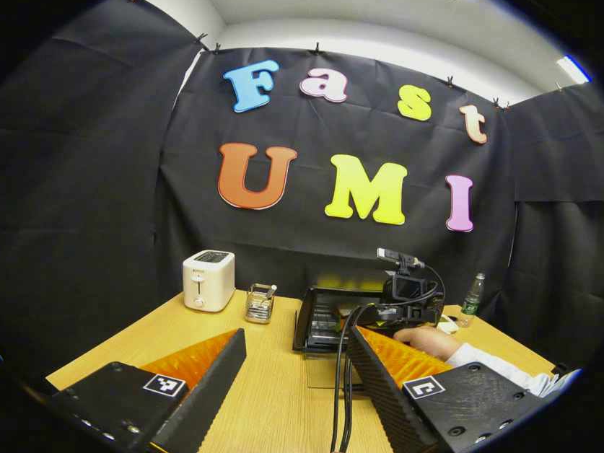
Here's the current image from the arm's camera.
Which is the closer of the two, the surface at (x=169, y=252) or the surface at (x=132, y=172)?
surface at (x=132, y=172)
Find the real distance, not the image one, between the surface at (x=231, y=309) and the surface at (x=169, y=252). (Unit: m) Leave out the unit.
0.45
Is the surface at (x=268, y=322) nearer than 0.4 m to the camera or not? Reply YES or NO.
NO.
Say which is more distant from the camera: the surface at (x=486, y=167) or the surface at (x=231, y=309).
surface at (x=486, y=167)
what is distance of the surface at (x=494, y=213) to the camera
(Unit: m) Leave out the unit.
0.88
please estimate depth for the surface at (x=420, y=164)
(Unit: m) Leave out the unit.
0.93
